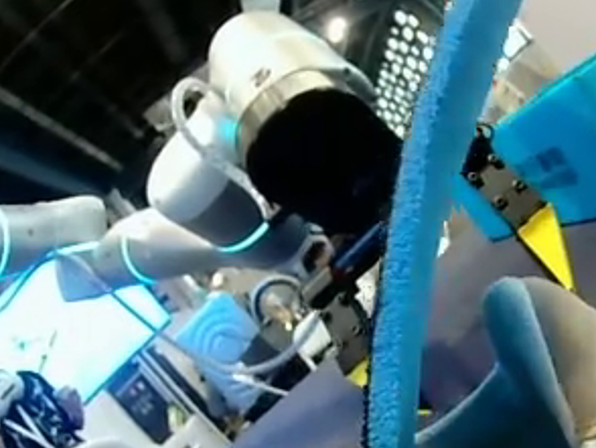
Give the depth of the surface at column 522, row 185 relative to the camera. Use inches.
6.8 inches
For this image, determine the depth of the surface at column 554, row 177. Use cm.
40.2 centimetres
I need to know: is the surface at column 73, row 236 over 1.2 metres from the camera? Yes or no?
No
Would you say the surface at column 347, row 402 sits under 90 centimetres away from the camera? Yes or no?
Yes
